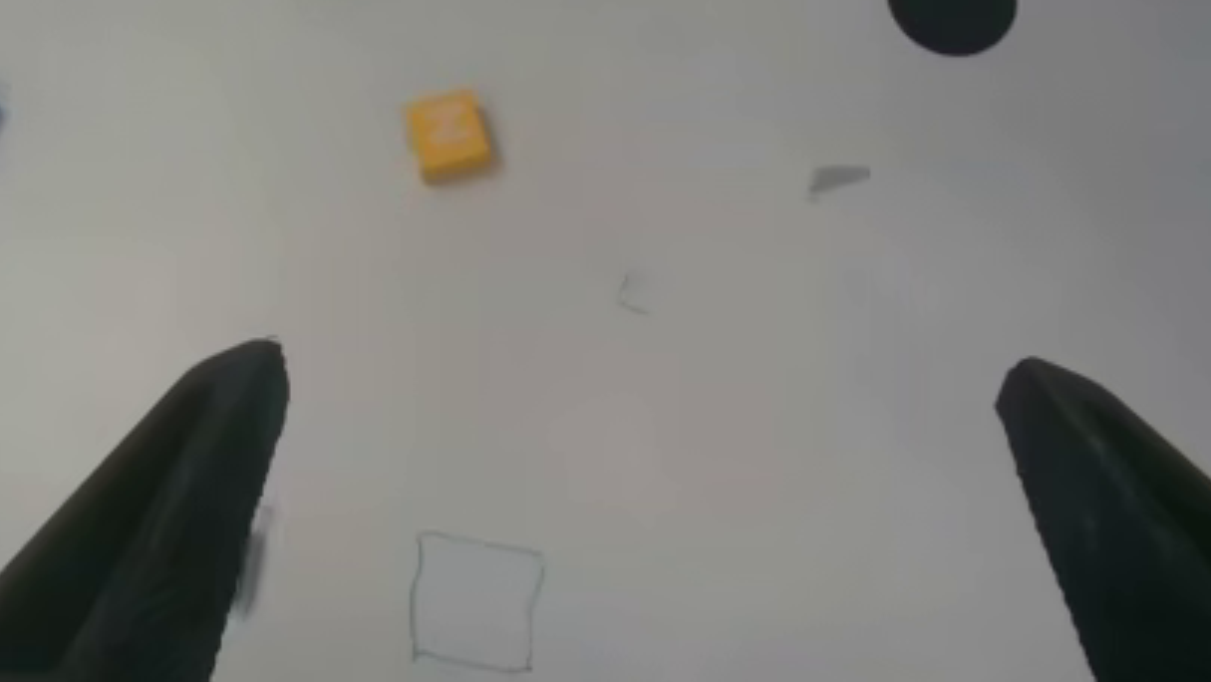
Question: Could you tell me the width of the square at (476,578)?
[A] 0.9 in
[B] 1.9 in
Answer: [B]

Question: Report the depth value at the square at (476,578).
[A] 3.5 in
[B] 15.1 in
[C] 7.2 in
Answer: [B]

